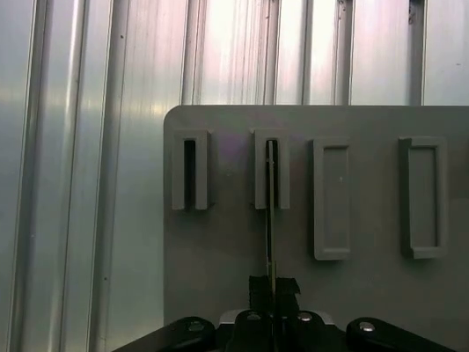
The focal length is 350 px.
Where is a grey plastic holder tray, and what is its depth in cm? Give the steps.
Location: (389, 236)
Edges: (346, 107), (346, 324)
Apparent size = 324 − 107 = 217 px
Actual size ≈ 10.9 cm
Distance from the camera = focal length × actual size ÷ apparent size = 350 × 10.9 ÷ 217 = 17.6 cm
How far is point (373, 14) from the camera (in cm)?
18.8
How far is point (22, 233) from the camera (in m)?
0.179
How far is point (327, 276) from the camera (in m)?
0.175
